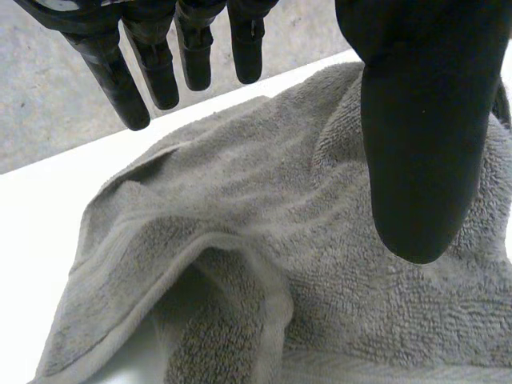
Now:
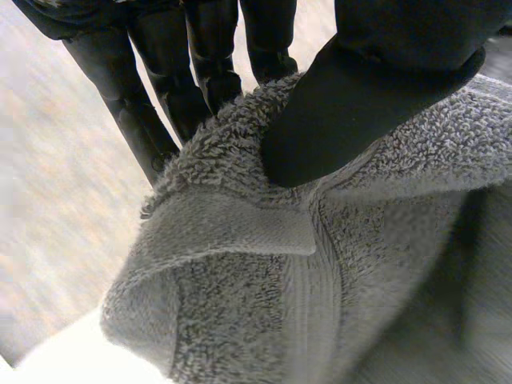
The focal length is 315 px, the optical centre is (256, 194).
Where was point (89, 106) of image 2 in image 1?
out of view
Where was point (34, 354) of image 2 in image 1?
out of view
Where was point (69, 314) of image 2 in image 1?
out of view
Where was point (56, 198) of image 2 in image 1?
out of view
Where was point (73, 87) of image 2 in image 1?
out of view
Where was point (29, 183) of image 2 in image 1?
out of view
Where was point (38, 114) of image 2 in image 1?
out of view
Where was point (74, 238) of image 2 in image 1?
out of view
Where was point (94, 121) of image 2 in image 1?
out of view
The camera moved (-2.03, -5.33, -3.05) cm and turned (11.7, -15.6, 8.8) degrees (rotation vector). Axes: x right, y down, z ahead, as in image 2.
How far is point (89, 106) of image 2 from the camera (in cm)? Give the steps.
Match in image 1: out of view, so can't triangulate
Depth ~ 62.3 cm
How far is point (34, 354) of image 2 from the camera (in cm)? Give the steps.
Match in image 1: out of view, so can't triangulate
Depth ~ 61.0 cm
